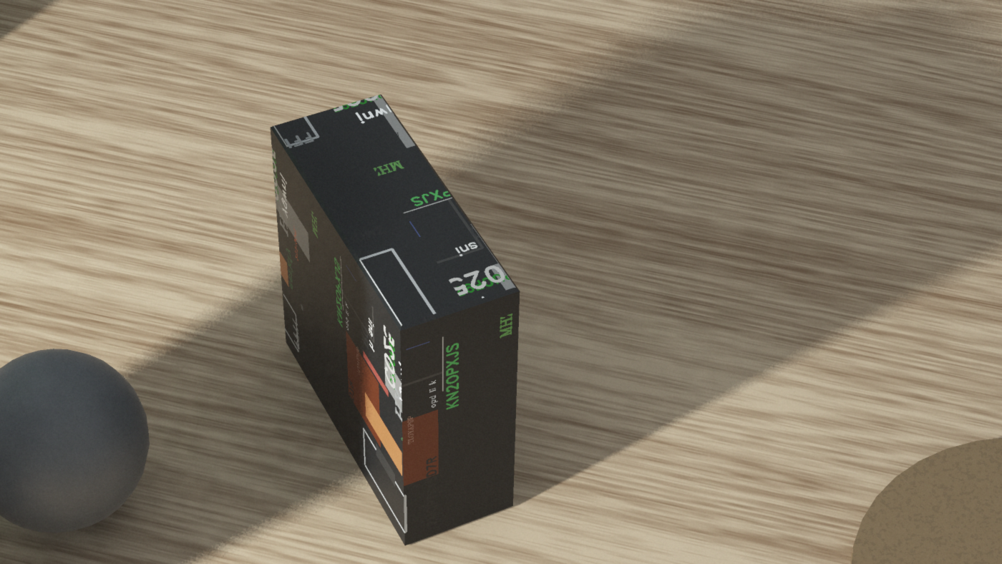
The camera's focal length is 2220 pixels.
Q1. How far away does the ball at [67, 440] sit from the point where this was shot in inches?
A1. About 19.6 inches.

Q2. What distance is the point at [305, 185] from the camera at in inches?
A2. About 20.0 inches.

Q3. Need to know how much deeper the point at [469, 199] is than the box at [397, 316]. Give it in inches.
A3. About 5.4 inches.

Q4. please estimate depth for the point at [33, 257]
Give it in inches.
A4. About 23.3 inches.

Q5. What's the range from the camera to the point at [376, 97] in inches?
A5. About 20.7 inches.

